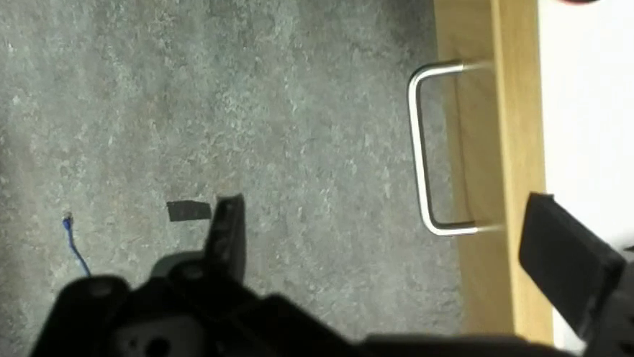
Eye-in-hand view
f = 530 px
Operator: Tell me the distance from the viewpoint to the floor at x=285, y=71.
Robot: It's 1086 mm away.
Operator: Which one is more distant from the lens: the point at x=116, y=269 or the point at x=348, y=43?
Robot: It would be the point at x=116, y=269.
Operator: Find the depth of the point at x=22, y=244.
Robot: Around 1266 mm.
